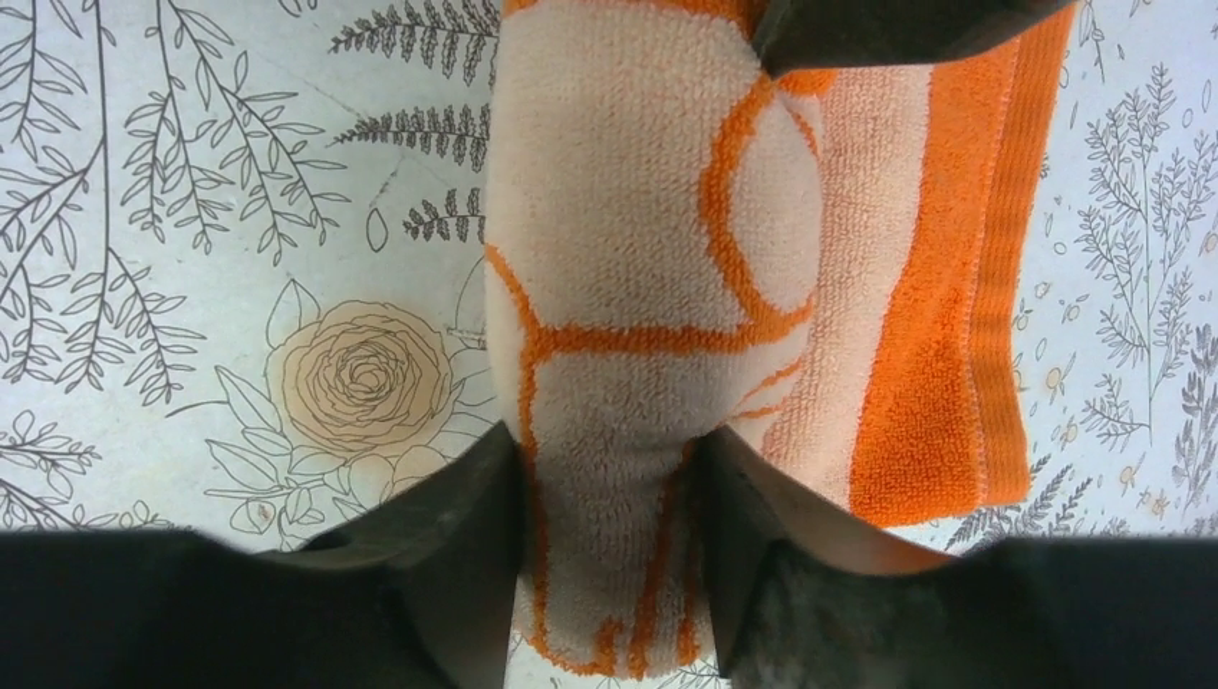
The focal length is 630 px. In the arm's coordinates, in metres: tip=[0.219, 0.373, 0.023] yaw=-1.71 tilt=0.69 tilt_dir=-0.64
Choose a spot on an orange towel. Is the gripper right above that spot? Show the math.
Orange towel: pixel (754, 230)
Spot straight below the gripper: (611, 424)
Gap right in the picture ≈ 0.013 m
Gap up in the picture ≈ 0.048 m
Picture right, in the arm's axes = (cos(yaw), sin(yaw)) = (cos(-1.71), sin(-1.71)) = (-0.139, -0.990)
Picture up, in the arm's axes = (-sin(yaw), cos(yaw)) = (0.990, -0.139)
Move = gap right × picture right + gap up × picture up = 0.013 × (-0.139, -0.990) + 0.048 × (0.990, -0.139) = (0.046, -0.020) m
New position = tip + move = (0.219, 0.373) + (0.046, -0.020) = (0.265, 0.353) m
Distance to move = √(0.046² + (-0.020)²) = 0.050 m
Lined up (within 0.02 m)? 0.050 ≥ 0.02, so no
